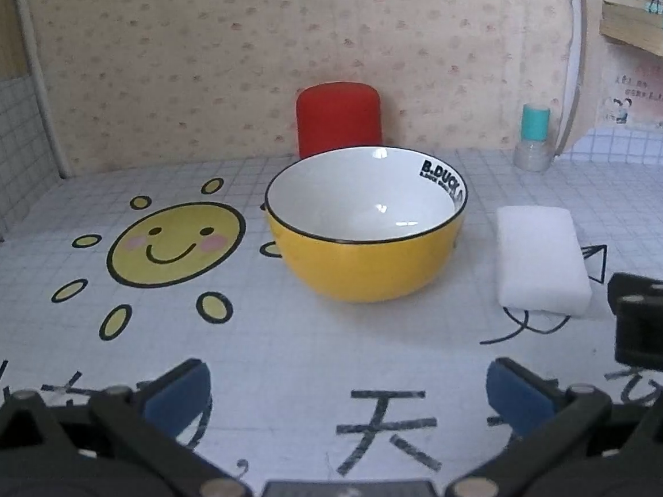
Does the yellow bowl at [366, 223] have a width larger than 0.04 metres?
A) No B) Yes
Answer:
B
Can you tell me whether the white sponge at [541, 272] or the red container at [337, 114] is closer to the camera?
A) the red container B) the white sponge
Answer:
B
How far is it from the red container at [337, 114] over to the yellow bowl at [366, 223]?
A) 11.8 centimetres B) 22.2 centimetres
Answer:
A
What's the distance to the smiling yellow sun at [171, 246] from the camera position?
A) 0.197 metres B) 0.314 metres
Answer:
B
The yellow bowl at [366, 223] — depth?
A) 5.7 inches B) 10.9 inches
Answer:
B
